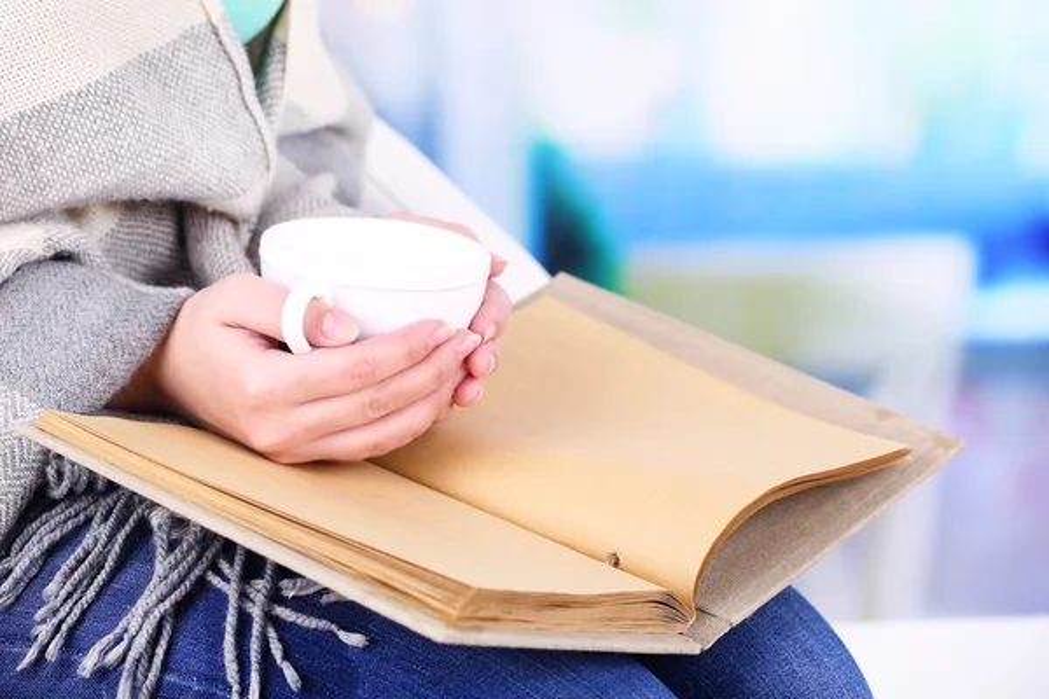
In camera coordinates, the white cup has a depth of 0.809m.
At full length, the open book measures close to 0.408m.
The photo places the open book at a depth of 0.855m.
